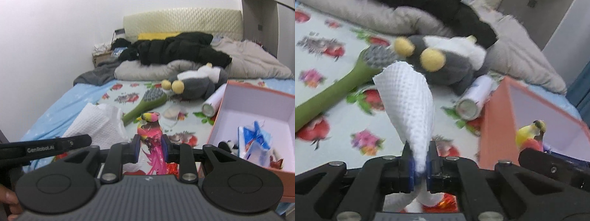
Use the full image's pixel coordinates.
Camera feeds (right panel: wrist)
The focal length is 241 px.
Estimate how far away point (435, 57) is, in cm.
54.8
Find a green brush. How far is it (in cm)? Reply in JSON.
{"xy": [299, 120], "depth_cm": 34.3}
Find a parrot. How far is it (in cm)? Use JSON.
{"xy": [530, 134], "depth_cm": 20.2}
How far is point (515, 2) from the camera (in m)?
2.205
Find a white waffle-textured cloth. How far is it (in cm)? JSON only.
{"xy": [409, 108], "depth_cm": 14.5}
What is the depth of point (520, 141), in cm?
20.5
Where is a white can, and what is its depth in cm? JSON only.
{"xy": [474, 98], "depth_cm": 57.2}
